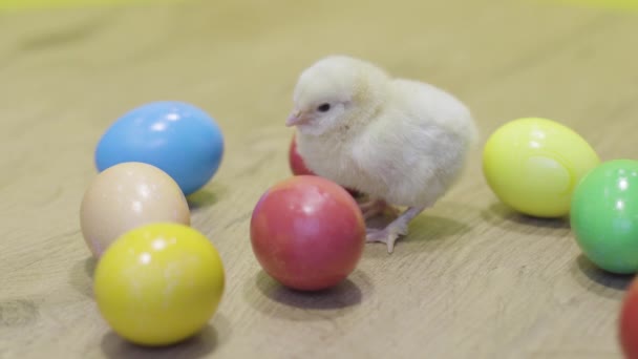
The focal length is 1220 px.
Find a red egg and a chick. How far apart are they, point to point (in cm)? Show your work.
Red egg: at (307, 233), depth ~ 45.8 cm
Chick: at (380, 138), depth ~ 51.1 cm
Difference in the image plane ~ 4.8 cm
Depth difference = 51.1 - 45.8 = 5.3 cm
Straight-line distance = sqrt(difference in the image plane**2 + depth difference**2) = sqrt(4.8**2 + 5.3**2) = 7.2 cm
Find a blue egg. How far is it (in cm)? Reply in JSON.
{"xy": [166, 142], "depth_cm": 54.7}
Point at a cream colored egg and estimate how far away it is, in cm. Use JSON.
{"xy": [129, 203], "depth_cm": 47.2}
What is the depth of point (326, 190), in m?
0.471
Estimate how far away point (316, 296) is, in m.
0.477
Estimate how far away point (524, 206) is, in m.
0.539
